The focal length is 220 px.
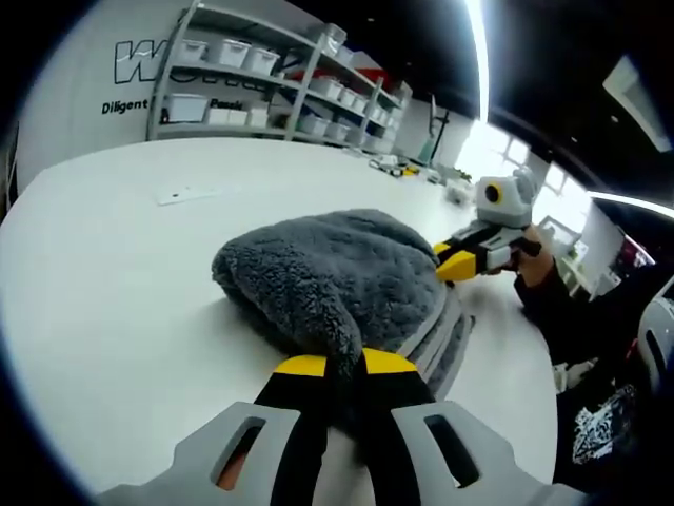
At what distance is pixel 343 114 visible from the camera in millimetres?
3559

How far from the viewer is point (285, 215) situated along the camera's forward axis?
0.314 meters

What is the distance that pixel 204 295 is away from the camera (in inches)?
6.05

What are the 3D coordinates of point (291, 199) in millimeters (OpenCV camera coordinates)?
(-86, -91, 374)

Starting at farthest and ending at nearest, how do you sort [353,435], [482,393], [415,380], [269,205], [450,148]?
[450,148], [269,205], [482,393], [353,435], [415,380]

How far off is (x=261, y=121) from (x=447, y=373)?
2.776 m

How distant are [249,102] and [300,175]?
100.92 inches

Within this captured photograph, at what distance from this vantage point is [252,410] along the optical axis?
5.9 cm

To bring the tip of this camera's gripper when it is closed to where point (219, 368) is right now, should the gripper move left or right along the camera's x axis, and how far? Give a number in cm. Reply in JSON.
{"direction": "left", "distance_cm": 7.3}

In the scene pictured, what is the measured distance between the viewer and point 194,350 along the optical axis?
0.372ft

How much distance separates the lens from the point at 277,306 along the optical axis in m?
0.119

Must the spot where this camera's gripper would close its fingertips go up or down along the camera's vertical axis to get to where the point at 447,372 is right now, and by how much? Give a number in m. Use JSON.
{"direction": "down", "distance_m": 0.040}

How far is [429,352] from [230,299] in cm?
15.2

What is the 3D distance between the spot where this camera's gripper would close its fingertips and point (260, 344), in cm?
5.6

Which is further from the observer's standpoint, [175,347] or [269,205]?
[269,205]

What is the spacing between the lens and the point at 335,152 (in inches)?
46.78

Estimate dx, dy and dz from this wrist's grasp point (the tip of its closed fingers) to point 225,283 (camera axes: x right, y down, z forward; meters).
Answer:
(-0.076, -0.030, 0.014)

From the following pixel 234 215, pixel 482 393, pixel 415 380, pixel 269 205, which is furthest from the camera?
pixel 269 205

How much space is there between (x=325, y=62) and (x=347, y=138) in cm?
154.0

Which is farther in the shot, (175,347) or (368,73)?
(368,73)

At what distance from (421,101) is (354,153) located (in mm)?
5367

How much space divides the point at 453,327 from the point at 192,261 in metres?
0.244

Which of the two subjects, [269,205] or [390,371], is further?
[269,205]

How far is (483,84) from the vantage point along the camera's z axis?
221.9cm

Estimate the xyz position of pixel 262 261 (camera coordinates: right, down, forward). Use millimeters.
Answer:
(-45, 5, 125)

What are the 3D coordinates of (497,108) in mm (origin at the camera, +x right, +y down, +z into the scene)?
(3491, -3213, 3263)

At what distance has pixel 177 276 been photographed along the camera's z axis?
0.511 ft
